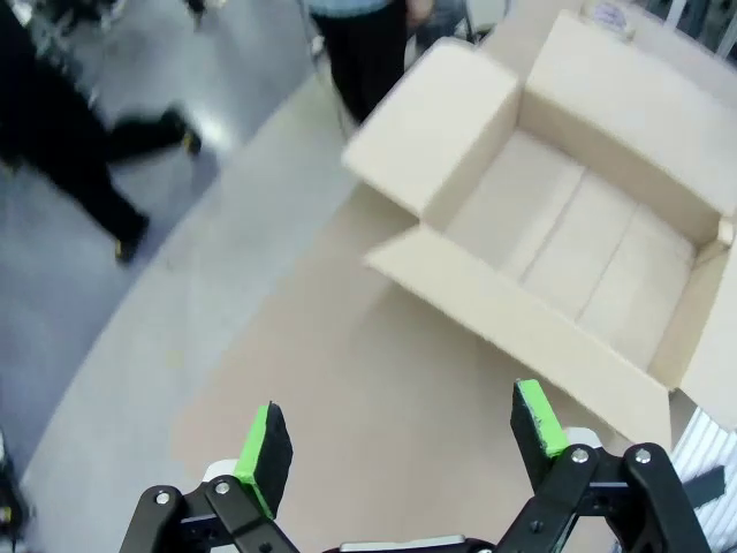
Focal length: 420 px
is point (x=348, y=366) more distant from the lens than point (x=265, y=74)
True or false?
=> False
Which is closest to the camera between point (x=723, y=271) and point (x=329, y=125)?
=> Point (x=723, y=271)
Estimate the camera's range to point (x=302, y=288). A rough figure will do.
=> About 58 cm
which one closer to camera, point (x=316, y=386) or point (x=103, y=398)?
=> Point (x=316, y=386)
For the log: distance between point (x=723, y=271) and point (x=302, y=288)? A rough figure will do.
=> About 57 cm
